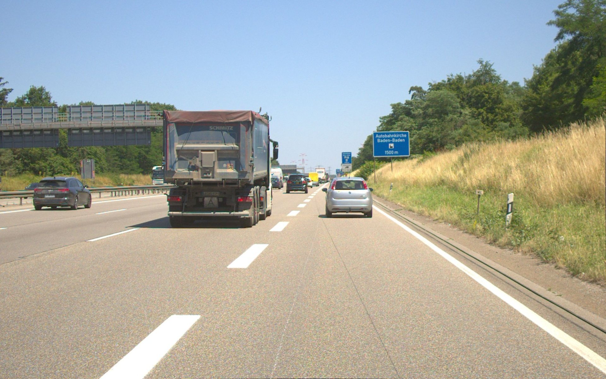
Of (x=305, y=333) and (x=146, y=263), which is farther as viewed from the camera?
(x=146, y=263)

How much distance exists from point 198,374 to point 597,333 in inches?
169

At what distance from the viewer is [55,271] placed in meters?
16.8

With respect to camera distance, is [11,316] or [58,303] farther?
[58,303]

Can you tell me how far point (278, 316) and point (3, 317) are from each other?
292cm

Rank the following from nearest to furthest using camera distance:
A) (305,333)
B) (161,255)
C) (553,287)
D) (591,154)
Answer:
(305,333), (553,287), (161,255), (591,154)

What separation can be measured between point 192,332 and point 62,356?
201 centimetres

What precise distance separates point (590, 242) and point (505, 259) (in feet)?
5.84

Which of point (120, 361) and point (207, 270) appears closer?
point (120, 361)

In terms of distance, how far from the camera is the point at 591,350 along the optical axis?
9427 mm

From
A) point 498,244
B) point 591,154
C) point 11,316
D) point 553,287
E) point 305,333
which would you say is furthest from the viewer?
point 591,154

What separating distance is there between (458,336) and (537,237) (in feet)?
37.1

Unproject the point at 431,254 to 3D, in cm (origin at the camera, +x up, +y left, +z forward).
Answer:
(-131, -250, 2068)

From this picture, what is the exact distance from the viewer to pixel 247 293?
1382cm

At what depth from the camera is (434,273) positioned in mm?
16775

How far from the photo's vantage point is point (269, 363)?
8.83m

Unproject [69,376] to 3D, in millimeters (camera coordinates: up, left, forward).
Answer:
(-1434, 1758, 8202)

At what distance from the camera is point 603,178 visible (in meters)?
23.8

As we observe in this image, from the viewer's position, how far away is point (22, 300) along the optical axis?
42.7 feet

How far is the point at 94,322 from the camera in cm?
1112

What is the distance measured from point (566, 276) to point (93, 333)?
826 centimetres

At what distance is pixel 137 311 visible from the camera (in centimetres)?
1208

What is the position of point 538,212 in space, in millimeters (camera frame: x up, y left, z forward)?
(-664, -5849, 26652)
